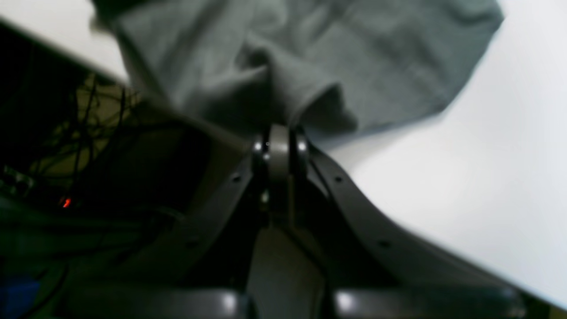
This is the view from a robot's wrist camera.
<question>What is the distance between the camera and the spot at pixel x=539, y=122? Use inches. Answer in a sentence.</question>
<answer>The depth is 9.5 in.</answer>
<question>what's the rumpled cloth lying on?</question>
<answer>a white surface</answer>
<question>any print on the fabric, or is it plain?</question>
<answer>It looks plain, with folds but no visible print.</answer>
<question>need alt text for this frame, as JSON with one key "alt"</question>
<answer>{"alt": "Blurry wrist-camera view of a dark gripper in front of a crumpled grey cloth, with cables at the left"}</answer>
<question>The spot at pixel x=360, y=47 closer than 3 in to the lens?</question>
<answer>no</answer>
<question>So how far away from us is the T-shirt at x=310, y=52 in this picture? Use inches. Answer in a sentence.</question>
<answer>Its depth is about 6.8 in.</answer>
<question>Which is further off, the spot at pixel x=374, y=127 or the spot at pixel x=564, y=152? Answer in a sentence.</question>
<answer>It's the spot at pixel x=564, y=152.</answer>
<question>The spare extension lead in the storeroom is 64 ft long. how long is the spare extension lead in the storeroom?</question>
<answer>64 ft</answer>
